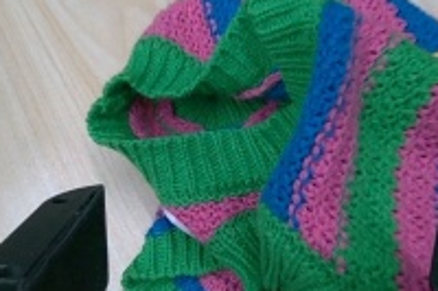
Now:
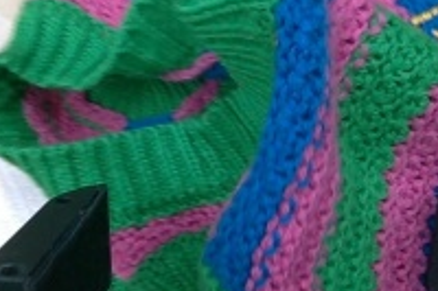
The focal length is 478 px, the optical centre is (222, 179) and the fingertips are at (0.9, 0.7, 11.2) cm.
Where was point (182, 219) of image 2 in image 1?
[248, 199]
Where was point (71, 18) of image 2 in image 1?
[172, 52]
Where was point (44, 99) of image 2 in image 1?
[143, 112]
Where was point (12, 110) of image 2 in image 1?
[121, 118]
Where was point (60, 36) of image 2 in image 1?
[163, 64]
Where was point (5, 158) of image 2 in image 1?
[120, 149]
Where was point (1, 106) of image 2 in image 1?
[115, 113]
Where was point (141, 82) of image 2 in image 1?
[219, 99]
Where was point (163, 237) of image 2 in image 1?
[234, 211]
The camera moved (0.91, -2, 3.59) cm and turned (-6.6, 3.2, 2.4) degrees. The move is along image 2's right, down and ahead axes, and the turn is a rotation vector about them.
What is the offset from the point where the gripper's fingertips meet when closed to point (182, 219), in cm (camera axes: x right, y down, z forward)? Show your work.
In image 1: (248, 199)
Lens distortion: small
Without the rotation = (248, 199) rotated by (6.6, -3.2, -2.4) degrees = (221, 143)
Shift in y = 143 - 219 = -76 px
Pixels from centre = 143 - 179 = -36 px
Depth = (focal length × move down - pixels from centre × move ahead) / shift = (478 × (-2) - (-36) × 3.59) / (-76) = (-956 - (-129.24)) / (-76) = -826.76 / (-76) = 10.9 cm
Right of the camera = (x - centre x) × depth / focal length = (182 - 222) × 10.9 / 478 = -0.9 cm
Down from the camera = (y - centre y) × depth / focal length = (219 - 179) × 10.9 / 478 = 0.9 cm
Offset = (right, down, depth) - fingertips = (-0.9, 0.9, 10.9) - (0.9, 0.7, 11.2) = (-1.8, 0.2, -0.3) cm
Between the fingers? yes
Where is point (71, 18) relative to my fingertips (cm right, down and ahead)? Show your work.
In image 1: (172, 52)
Lens distortion: small
Without the rotation = (172, 52) rotated by (6.6, -3.2, -2.4) degrees = (136, -7)
Shift in x = 136 - 71 = 65 px
Pixels from centre = 136 - 222 = -86 px
Depth = (focal length × move right - pixels from centre × move ahead) / shift = (478 × 0.91 - (-86) × 3.59) / 65 = (434.98 - (-308.74)) / 65 = 743.72 / 65 = 11.4 cm
Right of the camera = (x - centre x) × depth / focal length = (71 - 222) × 11.4 / 478 = -3.6 cm
Down from the camera = (y - centre y) × depth / focal length = (18 - 179) × 11.4 / 478 = -3.8 cm
Offset = (right, down, depth) - fingertips = (-3.6, -3.8, 11.4) - (0.9, 0.7, 11.2) = (-4.5, -4.5, 0.2) cm
Between the fingers? no
